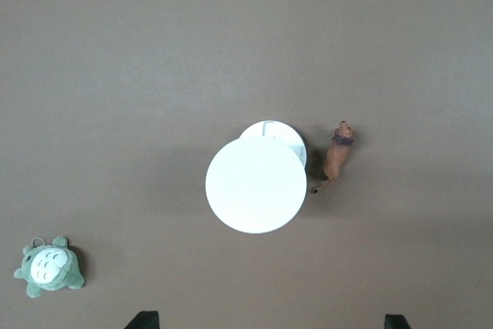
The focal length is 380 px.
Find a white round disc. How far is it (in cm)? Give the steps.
Pixel: (255, 177)
Edges: (206, 185), (306, 185)
Span in the image = 306 − 206 = 100 px
Real span ≈ 11.5 cm
Distance = focal length × real span ÷ span in the image = 380 × 11.5 ÷ 100 = 43.7 cm
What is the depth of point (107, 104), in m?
0.64
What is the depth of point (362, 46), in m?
0.61
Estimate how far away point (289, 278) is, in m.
0.69
